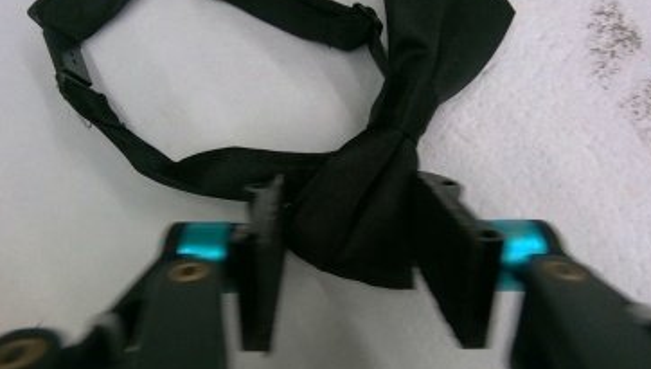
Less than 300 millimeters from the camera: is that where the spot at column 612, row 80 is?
yes
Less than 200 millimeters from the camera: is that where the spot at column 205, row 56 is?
yes
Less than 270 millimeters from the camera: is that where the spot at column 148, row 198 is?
yes
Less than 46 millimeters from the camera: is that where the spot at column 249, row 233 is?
no
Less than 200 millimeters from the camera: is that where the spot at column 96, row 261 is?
yes
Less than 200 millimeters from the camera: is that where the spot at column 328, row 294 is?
yes
